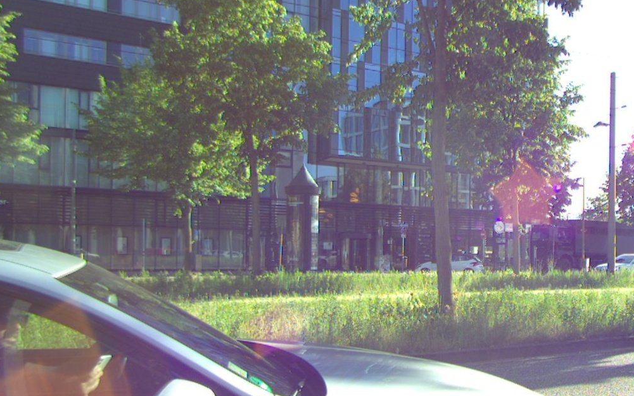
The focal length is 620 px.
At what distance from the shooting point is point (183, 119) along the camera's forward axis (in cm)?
1871

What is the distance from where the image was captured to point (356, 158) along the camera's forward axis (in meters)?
47.8

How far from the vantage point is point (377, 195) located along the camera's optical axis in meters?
49.3

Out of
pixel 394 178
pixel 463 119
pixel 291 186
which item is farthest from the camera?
pixel 394 178

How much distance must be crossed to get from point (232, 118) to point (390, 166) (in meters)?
34.6

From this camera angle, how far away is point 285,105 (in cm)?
1981

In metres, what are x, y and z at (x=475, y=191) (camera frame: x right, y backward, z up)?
(9.88, -38.07, 0.43)

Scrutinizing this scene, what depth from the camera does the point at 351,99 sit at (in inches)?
362

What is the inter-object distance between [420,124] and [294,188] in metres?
21.0

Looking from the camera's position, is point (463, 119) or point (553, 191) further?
point (553, 191)

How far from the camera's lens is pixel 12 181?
134 feet

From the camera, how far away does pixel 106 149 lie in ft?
94.6

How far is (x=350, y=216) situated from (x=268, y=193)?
10.3 metres

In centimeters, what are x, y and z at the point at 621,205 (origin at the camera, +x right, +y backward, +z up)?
(2090, -4027, -37)

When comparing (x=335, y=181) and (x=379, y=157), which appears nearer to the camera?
(x=379, y=157)

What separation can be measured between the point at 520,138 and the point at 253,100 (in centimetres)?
1029

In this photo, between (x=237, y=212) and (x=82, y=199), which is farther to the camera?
(x=237, y=212)

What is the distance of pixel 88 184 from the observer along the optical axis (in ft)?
139

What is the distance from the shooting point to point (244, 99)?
62.9ft

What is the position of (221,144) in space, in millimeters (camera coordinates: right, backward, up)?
(-3975, -28612, 2200)

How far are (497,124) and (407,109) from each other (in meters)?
13.9

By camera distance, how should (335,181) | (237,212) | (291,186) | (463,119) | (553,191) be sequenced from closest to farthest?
1. (463,119)
2. (291,186)
3. (553,191)
4. (237,212)
5. (335,181)

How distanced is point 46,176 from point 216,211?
33.0 feet
